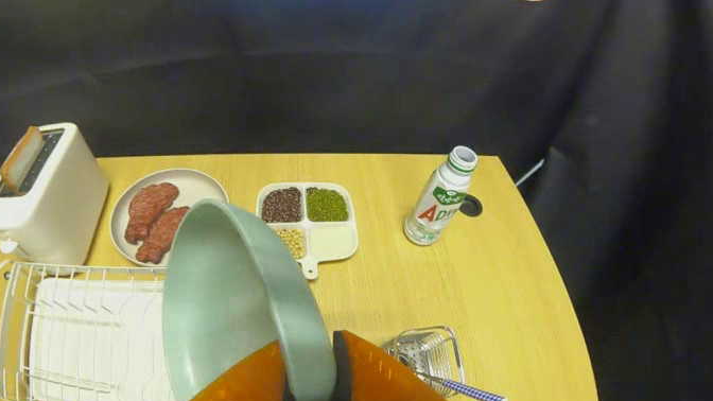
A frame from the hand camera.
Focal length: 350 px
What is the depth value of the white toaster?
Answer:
32.1 centimeters
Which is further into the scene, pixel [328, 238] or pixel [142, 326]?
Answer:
pixel [328, 238]
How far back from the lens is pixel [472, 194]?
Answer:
67.7 centimeters
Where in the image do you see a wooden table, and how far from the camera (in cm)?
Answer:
[485, 282], 53.1 centimeters
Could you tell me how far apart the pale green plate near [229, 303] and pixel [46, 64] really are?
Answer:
66.2 centimeters
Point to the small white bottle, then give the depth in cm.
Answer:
[439, 197], 47.2 centimeters
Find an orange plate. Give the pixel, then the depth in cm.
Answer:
no orange plate in this image
